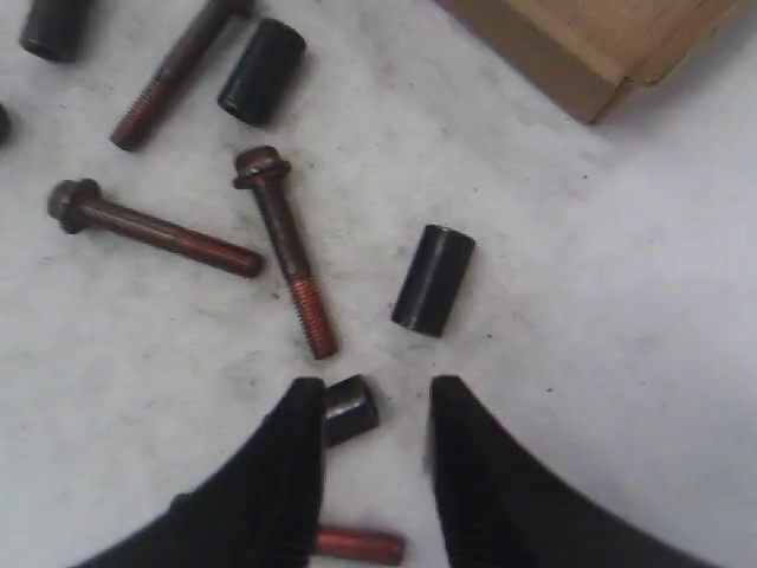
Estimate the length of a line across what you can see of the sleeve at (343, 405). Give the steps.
Real span ~ 1.8 cm
Edges: (334, 385), (357, 436)
Span in pixels = sqrt((357 - 334)**2 + (436 - 385)**2) = 56 px
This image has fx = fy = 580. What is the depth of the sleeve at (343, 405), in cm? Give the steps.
Distance from the camera = focal length * real span / span in pixels = 580 * 1.8 / 56 = 18.6 cm
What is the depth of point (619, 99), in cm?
17.1
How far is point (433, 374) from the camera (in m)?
0.19
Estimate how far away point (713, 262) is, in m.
0.19
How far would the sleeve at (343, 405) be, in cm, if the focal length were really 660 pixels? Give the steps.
Distance from the camera = focal length * real span / span in pixels = 660 * 1.8 / 56 = 21.2 cm
